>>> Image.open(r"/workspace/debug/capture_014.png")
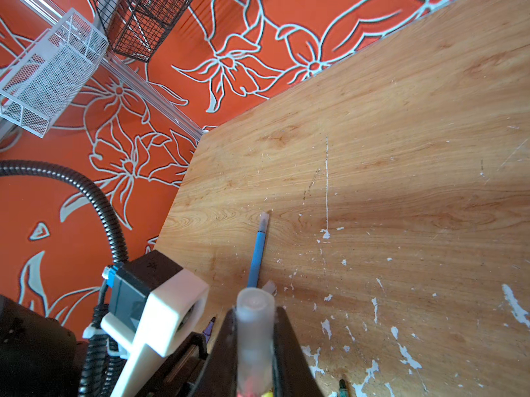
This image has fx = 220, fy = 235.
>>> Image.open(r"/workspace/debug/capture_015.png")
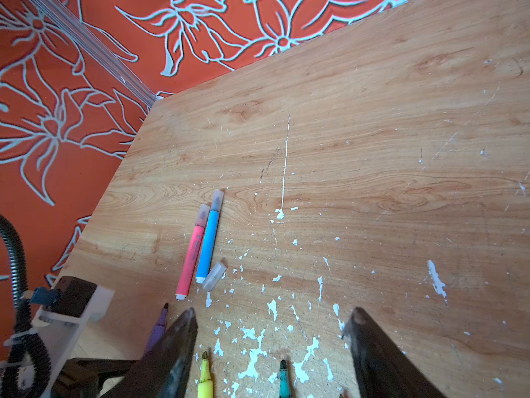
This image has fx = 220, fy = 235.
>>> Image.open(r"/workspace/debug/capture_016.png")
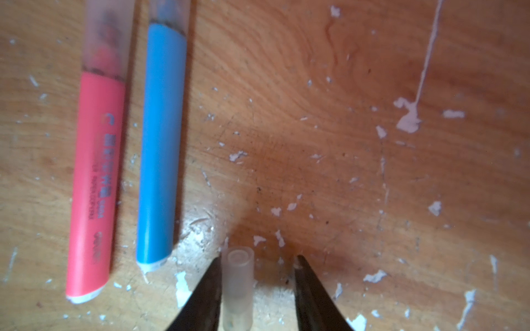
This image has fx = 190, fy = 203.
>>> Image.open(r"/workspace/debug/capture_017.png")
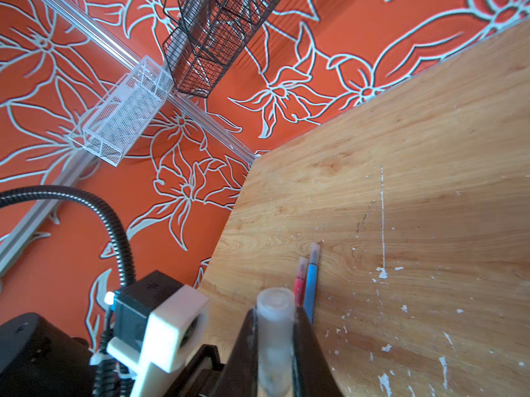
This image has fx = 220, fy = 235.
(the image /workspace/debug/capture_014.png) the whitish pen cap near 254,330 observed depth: 8.2cm
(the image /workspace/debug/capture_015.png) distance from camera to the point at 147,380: 6.3cm
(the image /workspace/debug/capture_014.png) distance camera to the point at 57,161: 55.7cm
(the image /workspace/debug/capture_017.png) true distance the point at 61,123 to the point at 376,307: 80.8cm
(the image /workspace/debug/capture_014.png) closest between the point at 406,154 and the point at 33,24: The point at 406,154
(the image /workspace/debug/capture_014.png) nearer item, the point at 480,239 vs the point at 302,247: The point at 480,239
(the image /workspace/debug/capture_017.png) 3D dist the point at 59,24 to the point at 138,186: 45.6cm
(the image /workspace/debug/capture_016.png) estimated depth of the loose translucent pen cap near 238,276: 8.5cm
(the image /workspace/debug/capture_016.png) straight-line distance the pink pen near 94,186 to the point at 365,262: 13.6cm
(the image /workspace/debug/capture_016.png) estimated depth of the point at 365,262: 9.7cm
